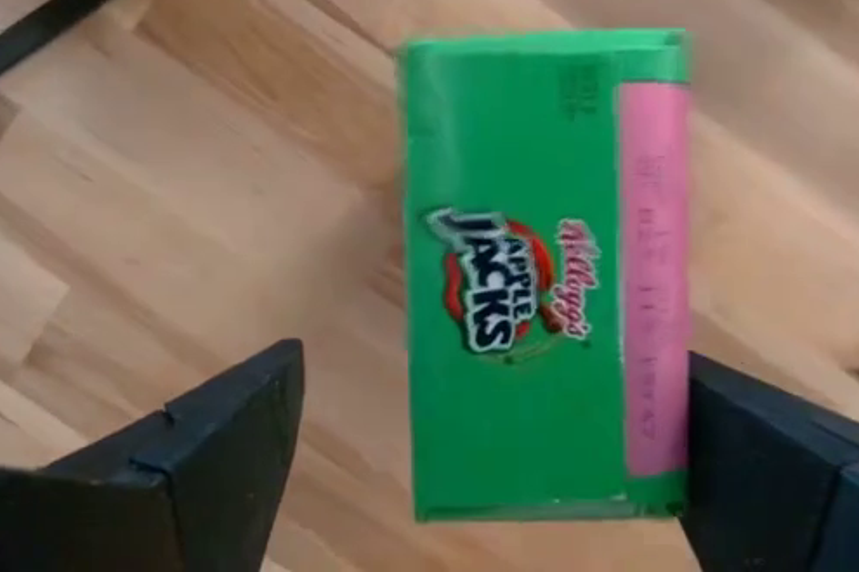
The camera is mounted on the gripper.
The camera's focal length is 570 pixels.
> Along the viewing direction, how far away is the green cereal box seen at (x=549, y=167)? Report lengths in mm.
79 mm
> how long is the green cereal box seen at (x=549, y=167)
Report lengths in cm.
7 cm
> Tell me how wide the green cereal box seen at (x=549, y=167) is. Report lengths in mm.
39 mm
